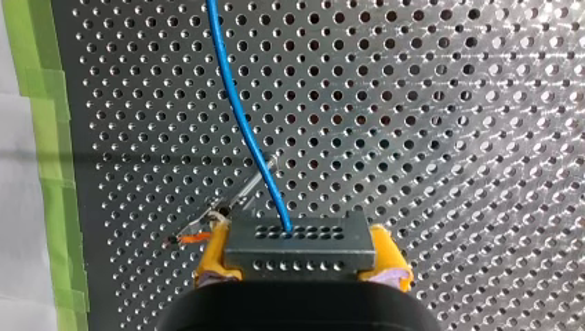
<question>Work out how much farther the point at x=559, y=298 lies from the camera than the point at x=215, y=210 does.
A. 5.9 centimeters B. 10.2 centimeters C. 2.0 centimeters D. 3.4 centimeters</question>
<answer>B</answer>
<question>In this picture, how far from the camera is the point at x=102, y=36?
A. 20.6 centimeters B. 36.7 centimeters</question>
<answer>B</answer>
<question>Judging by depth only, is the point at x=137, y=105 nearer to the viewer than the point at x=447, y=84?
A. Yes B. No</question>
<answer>B</answer>
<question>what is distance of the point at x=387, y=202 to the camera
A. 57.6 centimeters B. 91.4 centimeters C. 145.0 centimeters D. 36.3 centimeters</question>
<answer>D</answer>
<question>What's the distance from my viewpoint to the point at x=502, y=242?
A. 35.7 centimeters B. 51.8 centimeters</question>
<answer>A</answer>
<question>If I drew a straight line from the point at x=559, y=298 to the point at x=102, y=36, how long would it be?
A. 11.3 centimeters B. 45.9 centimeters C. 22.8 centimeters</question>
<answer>B</answer>
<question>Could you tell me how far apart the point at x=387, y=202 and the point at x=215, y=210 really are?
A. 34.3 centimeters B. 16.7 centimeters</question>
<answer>B</answer>
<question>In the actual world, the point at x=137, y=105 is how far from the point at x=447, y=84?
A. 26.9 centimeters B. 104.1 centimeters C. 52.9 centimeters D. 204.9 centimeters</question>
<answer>A</answer>
